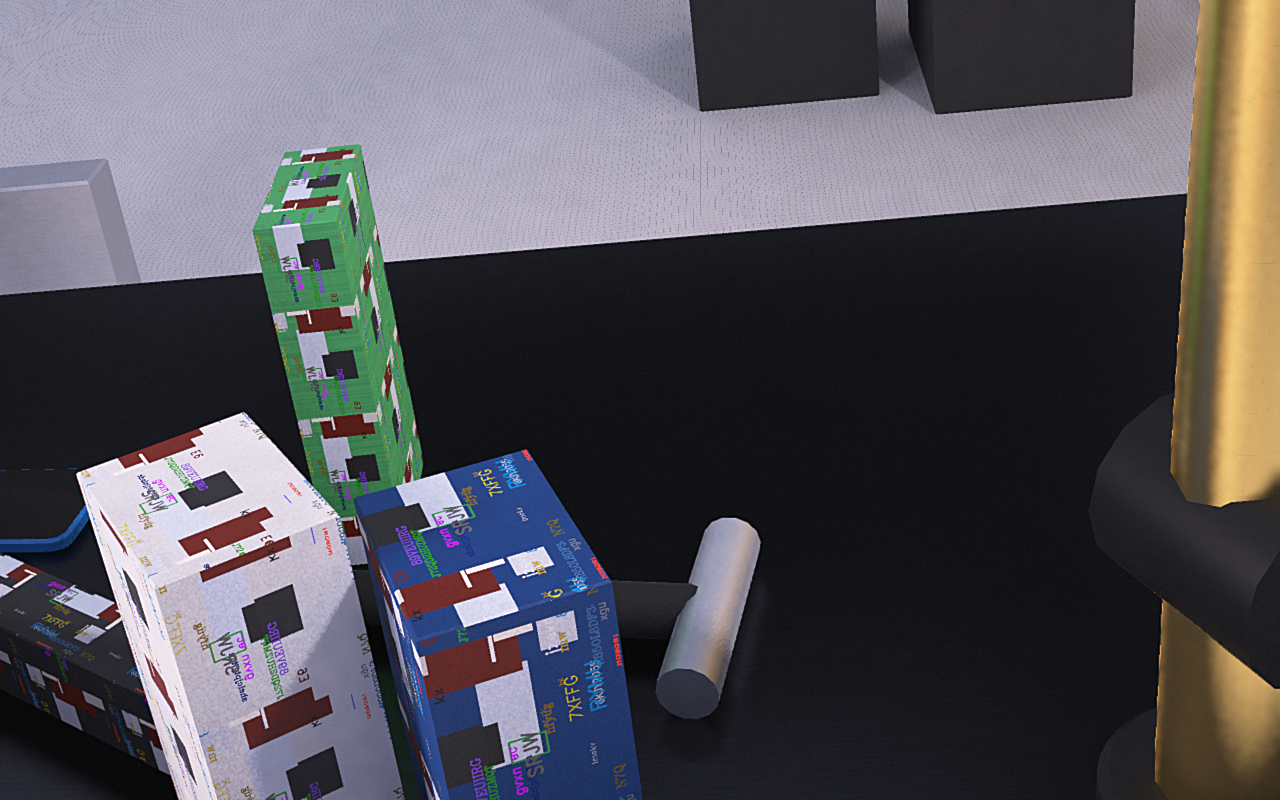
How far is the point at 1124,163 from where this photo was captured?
2729mm

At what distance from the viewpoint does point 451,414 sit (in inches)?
38.51

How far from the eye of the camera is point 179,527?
0.586m

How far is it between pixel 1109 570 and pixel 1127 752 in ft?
0.540

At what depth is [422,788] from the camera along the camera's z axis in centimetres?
66.9

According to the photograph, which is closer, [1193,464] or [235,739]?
[1193,464]

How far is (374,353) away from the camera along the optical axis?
32.53 inches

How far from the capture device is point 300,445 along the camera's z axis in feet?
3.170

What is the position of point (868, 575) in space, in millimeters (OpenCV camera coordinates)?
(105, 80, 806)

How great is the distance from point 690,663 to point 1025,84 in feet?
7.883

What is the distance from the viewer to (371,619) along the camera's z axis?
0.801 metres

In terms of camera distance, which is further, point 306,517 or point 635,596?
point 635,596

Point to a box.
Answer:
[337,330]

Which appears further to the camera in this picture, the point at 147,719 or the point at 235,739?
the point at 147,719

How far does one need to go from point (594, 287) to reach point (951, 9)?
1.959 metres

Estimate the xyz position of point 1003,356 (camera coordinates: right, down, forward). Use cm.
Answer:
(20.0, -2.4, 96.8)

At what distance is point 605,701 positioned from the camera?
1.908 feet

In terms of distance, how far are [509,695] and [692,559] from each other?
27.5 cm
